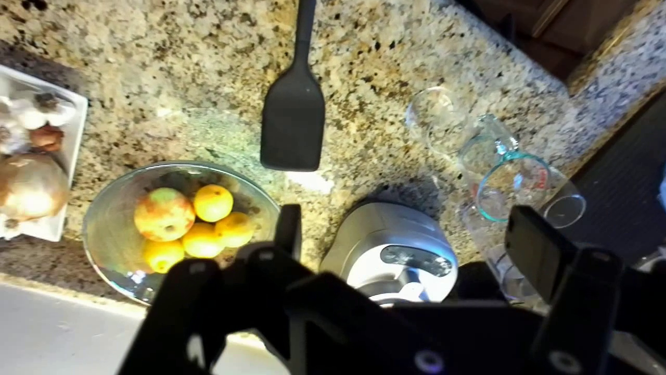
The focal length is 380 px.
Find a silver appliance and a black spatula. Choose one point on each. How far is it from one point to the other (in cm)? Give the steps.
Silver appliance: pixel (385, 223), depth ≈ 61.7 cm
Black spatula: pixel (293, 120), depth ≈ 57.9 cm
Gap across the image ≈ 21.6 cm
Depth gap = 61.7 - 57.9 = 3.8 cm
Total distance = sqrt(gap across the image^2 + depth gap^2) = sqrt(21.6^2 + 3.8^2) = 21.9 cm
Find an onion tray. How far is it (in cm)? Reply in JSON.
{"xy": [75, 124], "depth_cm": 51.3}
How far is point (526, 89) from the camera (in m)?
0.61
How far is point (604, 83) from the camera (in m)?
0.63
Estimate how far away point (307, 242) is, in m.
0.72
